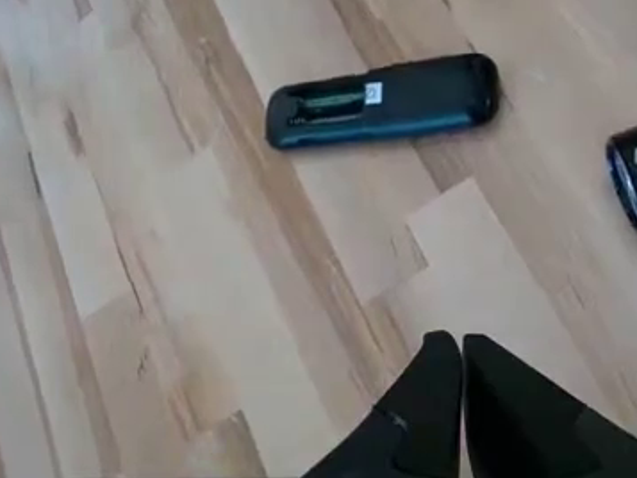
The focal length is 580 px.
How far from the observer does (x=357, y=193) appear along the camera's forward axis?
33.6 cm

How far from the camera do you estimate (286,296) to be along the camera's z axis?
1.119 ft

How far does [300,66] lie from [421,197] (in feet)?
0.404

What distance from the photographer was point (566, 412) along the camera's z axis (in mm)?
67

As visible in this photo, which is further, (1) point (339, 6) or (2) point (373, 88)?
(1) point (339, 6)

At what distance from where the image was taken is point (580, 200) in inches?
10.90

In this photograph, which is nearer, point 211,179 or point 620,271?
point 620,271

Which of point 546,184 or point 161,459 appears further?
point 161,459

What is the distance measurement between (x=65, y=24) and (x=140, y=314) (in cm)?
24.9

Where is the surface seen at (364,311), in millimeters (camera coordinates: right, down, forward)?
(26, 40, 317)

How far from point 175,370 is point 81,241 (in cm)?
12.3

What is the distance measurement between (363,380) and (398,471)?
0.847ft

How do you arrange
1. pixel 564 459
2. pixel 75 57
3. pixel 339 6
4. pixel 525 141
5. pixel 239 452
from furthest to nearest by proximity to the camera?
pixel 75 57
pixel 339 6
pixel 239 452
pixel 525 141
pixel 564 459

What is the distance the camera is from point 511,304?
0.281 m

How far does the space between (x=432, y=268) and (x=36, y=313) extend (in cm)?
28.2

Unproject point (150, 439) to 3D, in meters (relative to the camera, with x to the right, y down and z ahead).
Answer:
(-0.099, 0.121, 0.361)

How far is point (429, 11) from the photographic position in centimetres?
34.2

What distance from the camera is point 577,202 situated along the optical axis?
278 mm

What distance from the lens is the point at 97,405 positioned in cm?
38.5

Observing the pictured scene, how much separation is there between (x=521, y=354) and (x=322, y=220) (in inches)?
5.41

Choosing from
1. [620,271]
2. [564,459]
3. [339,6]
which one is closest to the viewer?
[564,459]

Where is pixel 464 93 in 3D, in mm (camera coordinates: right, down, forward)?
(79, -78, 302)

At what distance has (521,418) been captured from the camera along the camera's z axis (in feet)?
0.220
